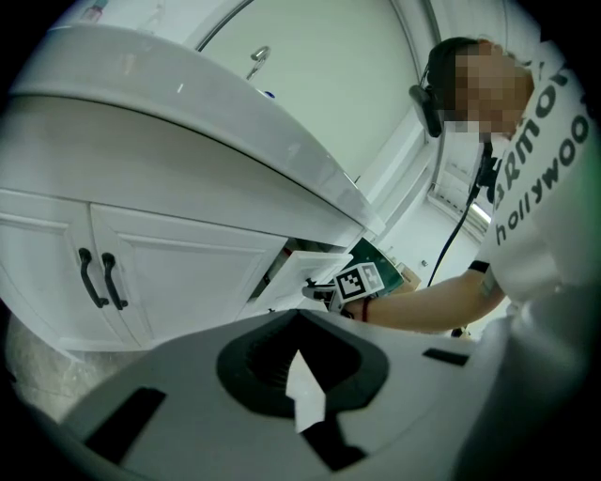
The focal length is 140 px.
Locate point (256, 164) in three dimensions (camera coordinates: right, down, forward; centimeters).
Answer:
(-4.6, -8.3, 14.4)

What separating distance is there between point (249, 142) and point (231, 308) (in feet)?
1.168

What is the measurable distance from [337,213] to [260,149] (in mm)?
237

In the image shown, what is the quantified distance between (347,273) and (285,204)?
0.652ft

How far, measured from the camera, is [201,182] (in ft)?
0.401

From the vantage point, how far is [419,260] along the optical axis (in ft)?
9.496

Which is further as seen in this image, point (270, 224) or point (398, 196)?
point (398, 196)

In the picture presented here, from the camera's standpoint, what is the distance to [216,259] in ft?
0.652

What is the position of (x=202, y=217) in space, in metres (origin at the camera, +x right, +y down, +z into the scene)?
(-0.112, -0.025, 0.146)

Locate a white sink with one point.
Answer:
(199, 98)

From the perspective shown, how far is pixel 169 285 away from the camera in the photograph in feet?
0.552

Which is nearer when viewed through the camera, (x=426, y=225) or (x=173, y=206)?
(x=173, y=206)

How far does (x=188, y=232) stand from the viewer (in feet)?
0.479

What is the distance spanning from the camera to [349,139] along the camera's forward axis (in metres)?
0.935

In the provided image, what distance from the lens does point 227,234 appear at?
0.182m

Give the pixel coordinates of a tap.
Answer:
(260,61)

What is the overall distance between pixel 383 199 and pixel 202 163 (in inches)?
90.99

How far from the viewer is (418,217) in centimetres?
294.2

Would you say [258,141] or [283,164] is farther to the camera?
[283,164]
